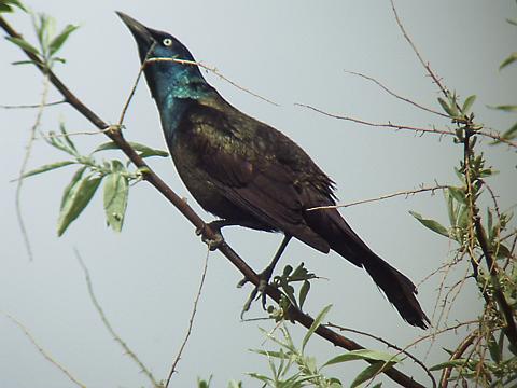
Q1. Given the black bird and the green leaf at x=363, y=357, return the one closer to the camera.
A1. green leaf

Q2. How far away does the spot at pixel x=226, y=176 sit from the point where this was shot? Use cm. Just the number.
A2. 81.7

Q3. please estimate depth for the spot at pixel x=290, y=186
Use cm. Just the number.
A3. 80.7

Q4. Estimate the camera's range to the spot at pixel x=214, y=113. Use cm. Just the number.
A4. 85.3

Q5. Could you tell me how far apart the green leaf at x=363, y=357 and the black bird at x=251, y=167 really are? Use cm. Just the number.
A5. 20.7

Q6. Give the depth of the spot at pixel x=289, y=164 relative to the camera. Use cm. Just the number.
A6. 82.6

